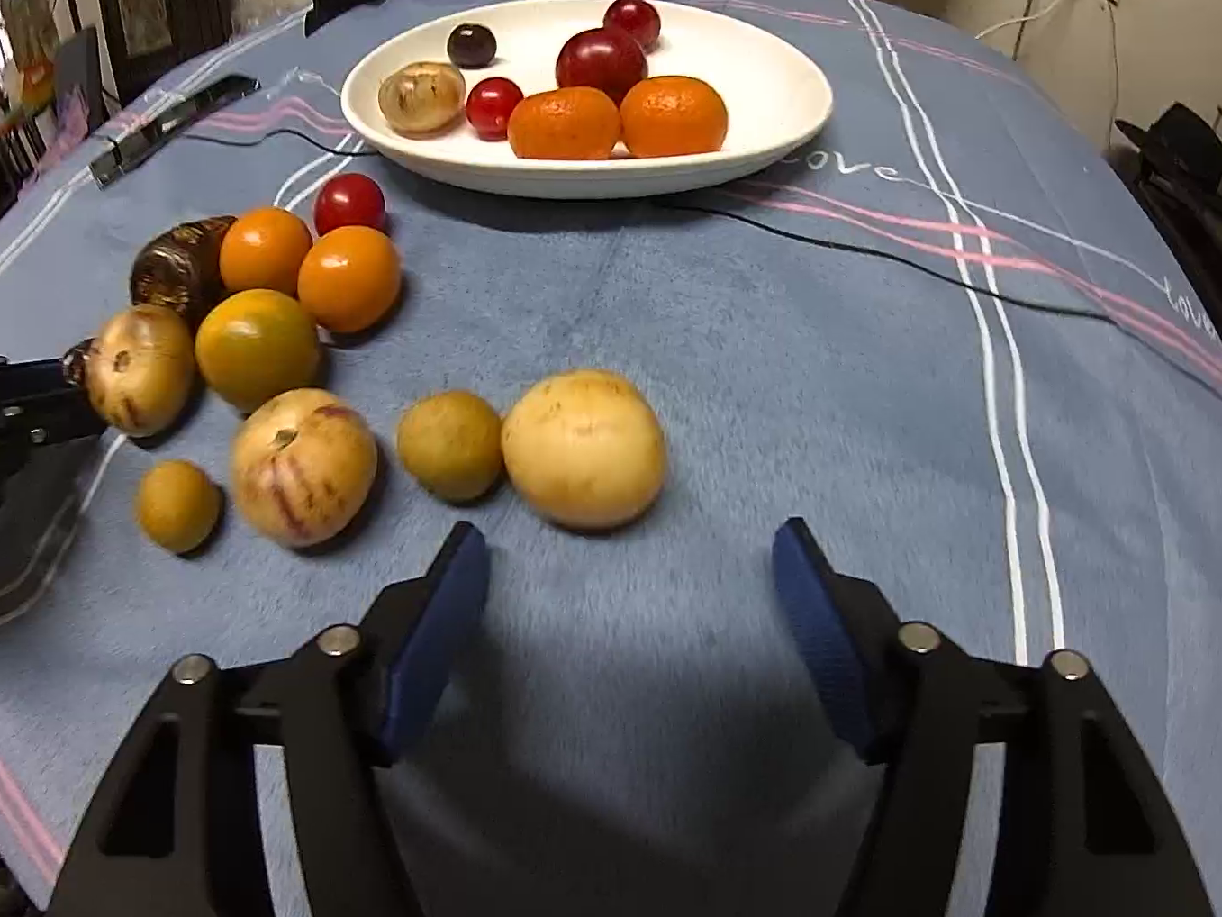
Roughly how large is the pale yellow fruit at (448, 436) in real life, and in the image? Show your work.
Physical size ≈ 2.6 cm
Edge pixels: (446, 392), (452, 502)
Size in pixels = √((452 - 446)² + (502 - 392)²) = 110 px
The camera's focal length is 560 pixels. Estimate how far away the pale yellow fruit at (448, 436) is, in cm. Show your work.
Distance = focal length · physical size / size in pixels = 560 · 2.6 / 110 = 13.2 cm
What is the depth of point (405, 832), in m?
0.08
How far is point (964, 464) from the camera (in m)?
0.15
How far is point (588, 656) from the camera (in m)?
0.11
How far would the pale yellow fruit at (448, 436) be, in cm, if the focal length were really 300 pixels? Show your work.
Distance = focal length · physical size / size in pixels = 300 · 2.6 / 110 = 7.1 cm
